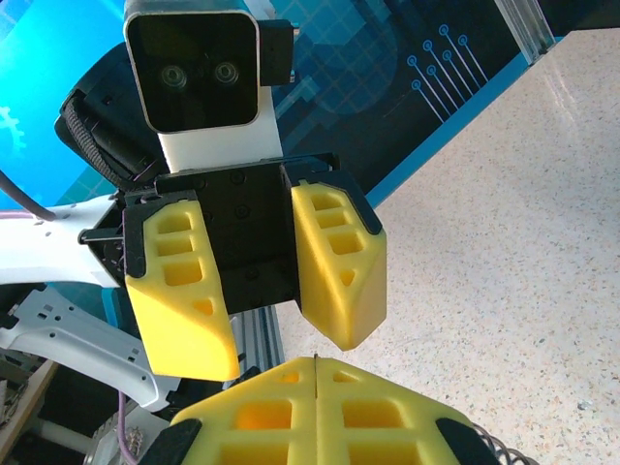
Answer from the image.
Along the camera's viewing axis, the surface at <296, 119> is 27.3 inches out.
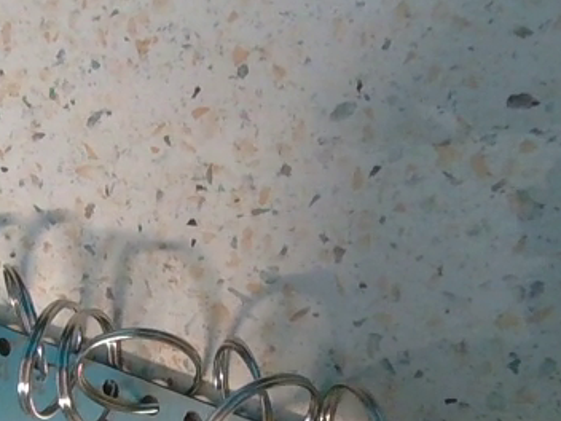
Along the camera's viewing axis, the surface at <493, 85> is 3.7 inches out.
